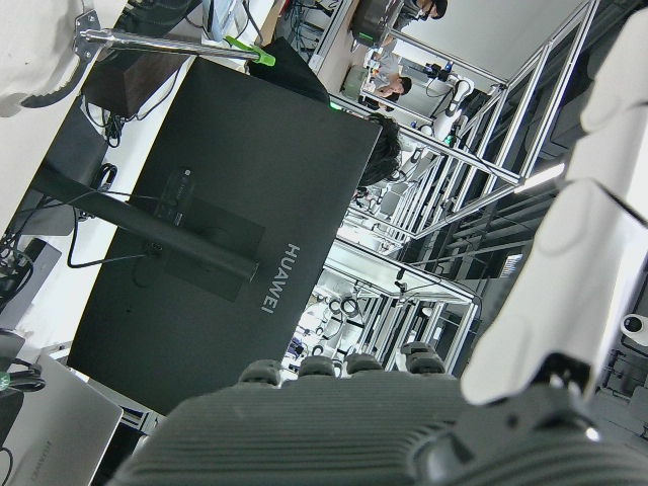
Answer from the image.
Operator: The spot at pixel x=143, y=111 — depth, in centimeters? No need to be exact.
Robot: Around 84 cm
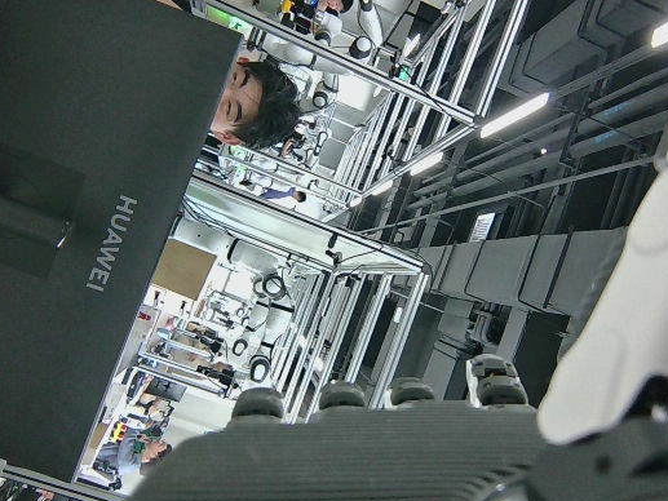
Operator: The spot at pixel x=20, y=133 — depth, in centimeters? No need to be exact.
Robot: Around 66 cm
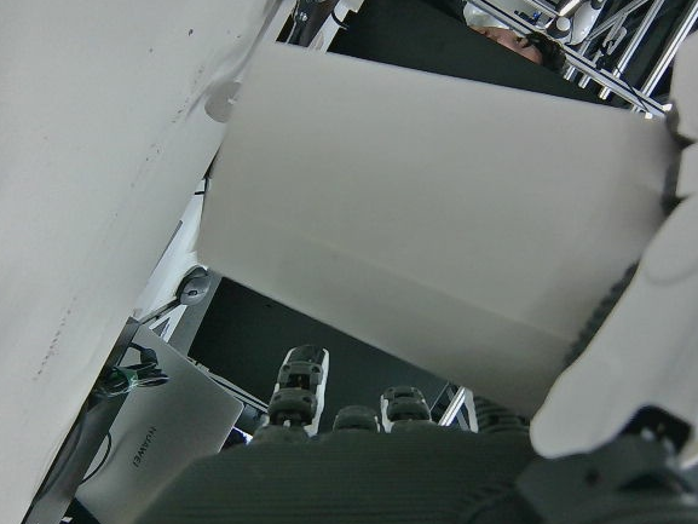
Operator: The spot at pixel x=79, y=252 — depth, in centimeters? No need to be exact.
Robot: Around 33 cm
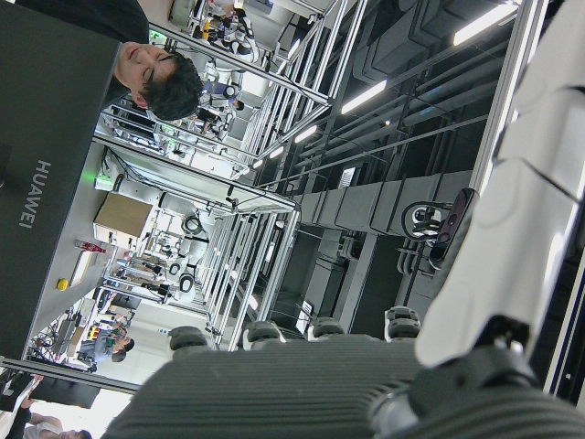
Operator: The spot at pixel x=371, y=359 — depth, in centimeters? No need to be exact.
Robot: Around 10 cm
